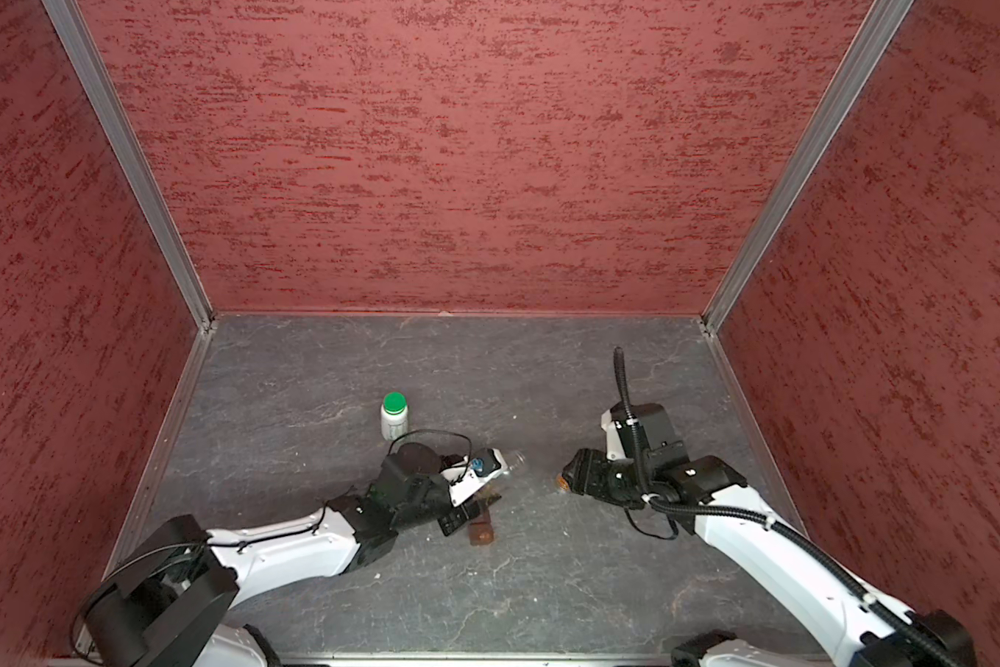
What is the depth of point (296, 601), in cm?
84.5
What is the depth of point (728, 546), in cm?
55.1
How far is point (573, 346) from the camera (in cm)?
118.6
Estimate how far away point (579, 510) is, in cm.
94.2
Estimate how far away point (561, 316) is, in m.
1.250
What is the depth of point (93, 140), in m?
0.882
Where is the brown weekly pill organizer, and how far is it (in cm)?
(480, 530), 90.1 cm
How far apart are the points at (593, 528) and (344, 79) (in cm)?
85.3
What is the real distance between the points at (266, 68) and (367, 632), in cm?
89.8
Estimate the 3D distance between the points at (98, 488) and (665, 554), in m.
0.957
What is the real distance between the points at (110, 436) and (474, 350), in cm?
71.8
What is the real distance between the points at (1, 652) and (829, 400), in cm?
130.1
